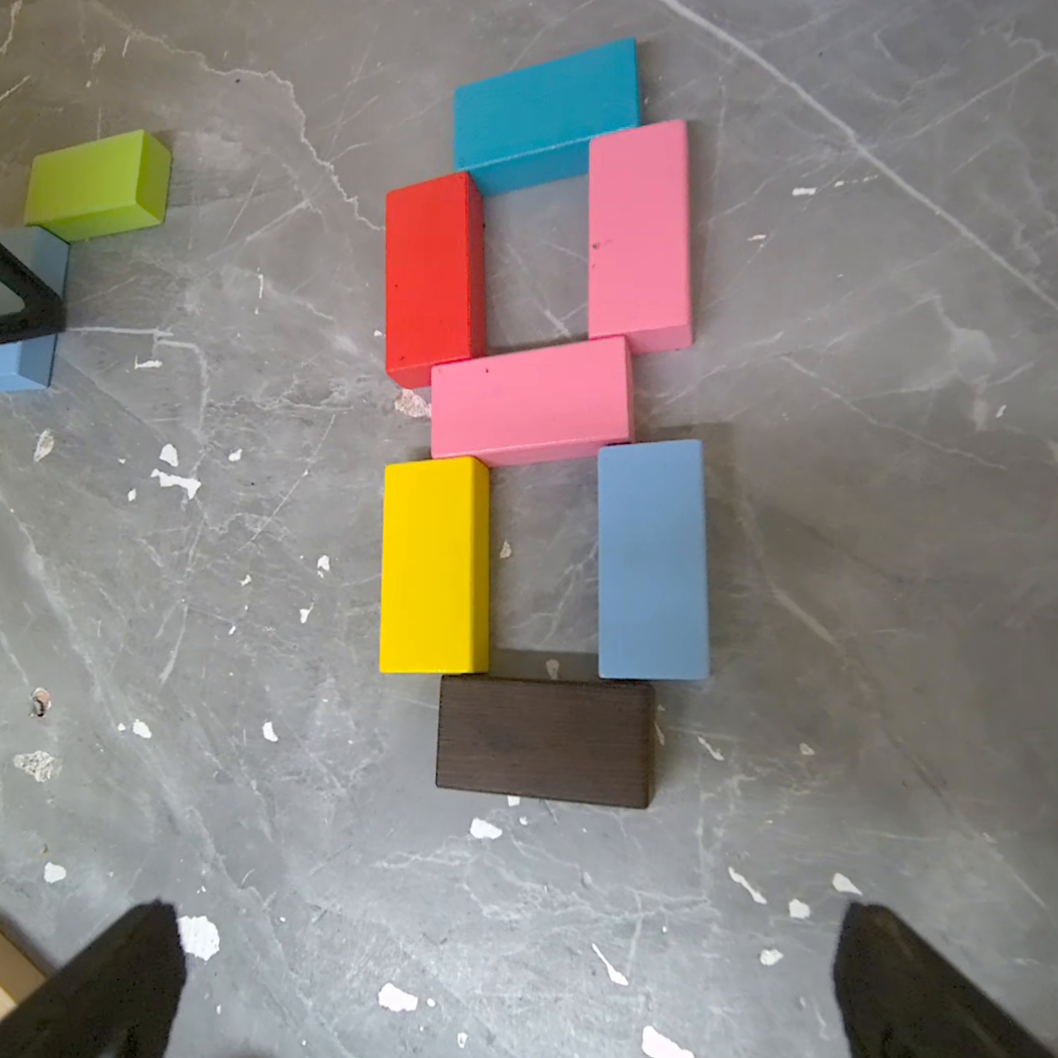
- Suppose the pink side block @ (637, 165) gets carried past the red block @ (435, 215) to its far side. Would it go left or right across the image? Answer in JSON.
- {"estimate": "left"}
- If this image were rotated a full 360 degrees, on which side of the red block @ (435, 215) would the pink side block @ (637, 165) be, right or left? Answer in JSON.
- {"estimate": "right"}
- If this image loads line by line from the bottom up, which of the dark brown wooden block @ (529, 737) or the pink side block @ (637, 165) appears on screen first? Answer in JSON.
- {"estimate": "the dark brown wooden block"}
